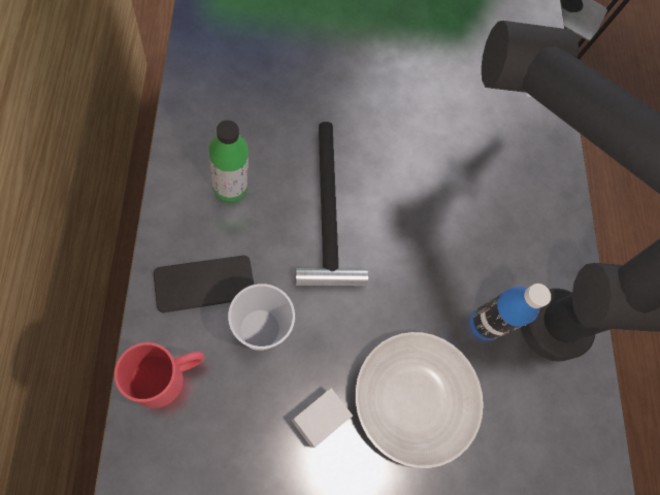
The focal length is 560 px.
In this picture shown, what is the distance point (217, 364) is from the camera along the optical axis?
0.803m

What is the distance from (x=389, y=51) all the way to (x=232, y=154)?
441 mm

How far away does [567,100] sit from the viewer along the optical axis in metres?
0.662

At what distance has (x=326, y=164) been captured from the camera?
3.001 feet

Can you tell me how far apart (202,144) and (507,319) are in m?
0.552

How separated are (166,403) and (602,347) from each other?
0.682 m

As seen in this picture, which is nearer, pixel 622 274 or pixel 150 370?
pixel 622 274

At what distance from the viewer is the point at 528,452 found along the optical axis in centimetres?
82.6

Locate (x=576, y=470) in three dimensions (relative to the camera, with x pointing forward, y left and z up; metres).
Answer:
(0.827, -0.367, -0.331)

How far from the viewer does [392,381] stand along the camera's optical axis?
2.718ft

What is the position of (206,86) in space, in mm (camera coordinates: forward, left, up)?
(962, 213, 279)

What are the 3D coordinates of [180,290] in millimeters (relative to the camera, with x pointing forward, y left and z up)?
(825, 221, -63)

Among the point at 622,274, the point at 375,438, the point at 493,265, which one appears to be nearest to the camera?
the point at 622,274

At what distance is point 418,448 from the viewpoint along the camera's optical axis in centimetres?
79.1

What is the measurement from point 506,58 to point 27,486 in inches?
45.11

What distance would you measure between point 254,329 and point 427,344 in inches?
10.22

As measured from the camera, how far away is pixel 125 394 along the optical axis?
67.9 cm

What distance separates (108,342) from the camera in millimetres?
1522

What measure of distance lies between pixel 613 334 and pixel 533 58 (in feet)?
4.392

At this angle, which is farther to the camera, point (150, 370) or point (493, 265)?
point (493, 265)

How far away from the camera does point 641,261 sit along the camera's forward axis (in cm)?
65.6

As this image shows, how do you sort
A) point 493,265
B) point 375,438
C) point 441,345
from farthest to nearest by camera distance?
point 493,265
point 441,345
point 375,438
